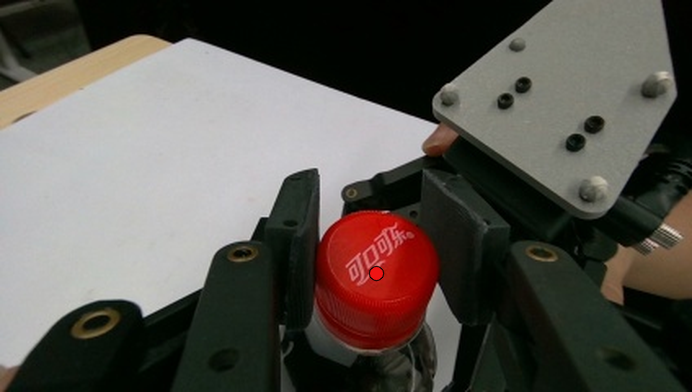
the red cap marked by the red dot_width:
1.2 inches
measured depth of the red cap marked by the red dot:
3.6 inches
